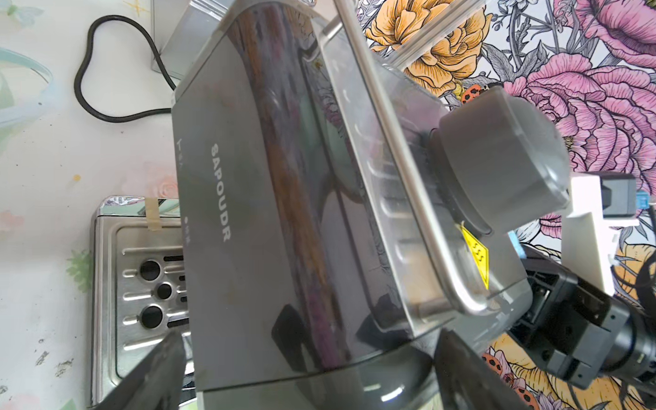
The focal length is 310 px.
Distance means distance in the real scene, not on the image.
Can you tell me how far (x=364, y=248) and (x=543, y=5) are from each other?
32.25 inches

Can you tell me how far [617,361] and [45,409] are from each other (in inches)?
16.71

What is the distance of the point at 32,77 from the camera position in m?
0.28

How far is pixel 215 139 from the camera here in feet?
0.44

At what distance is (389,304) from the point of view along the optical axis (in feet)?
0.33

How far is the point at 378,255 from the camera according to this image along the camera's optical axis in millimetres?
106

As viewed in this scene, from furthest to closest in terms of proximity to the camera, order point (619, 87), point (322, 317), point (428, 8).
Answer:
point (428, 8) → point (619, 87) → point (322, 317)

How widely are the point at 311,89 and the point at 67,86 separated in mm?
331

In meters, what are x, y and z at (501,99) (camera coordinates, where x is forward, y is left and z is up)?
(0.173, -0.095, 0.055)

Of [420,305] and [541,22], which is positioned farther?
[541,22]

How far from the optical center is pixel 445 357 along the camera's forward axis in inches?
3.84

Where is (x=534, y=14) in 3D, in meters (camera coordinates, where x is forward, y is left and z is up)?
(0.665, -0.447, 0.388)

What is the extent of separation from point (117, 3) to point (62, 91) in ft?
0.56

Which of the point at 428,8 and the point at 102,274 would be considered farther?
the point at 428,8

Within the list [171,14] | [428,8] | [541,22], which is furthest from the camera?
[428,8]

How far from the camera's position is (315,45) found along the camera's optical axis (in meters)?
0.13

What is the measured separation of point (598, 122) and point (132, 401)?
79.1cm

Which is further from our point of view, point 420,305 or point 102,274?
point 102,274

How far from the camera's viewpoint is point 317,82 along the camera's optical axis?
0.12 metres

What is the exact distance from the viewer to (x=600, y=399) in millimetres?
624

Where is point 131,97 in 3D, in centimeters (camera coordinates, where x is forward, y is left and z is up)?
(35.1, 23.4, 12.1)

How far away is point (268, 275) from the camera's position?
108 mm

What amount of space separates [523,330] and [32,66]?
1.663 feet
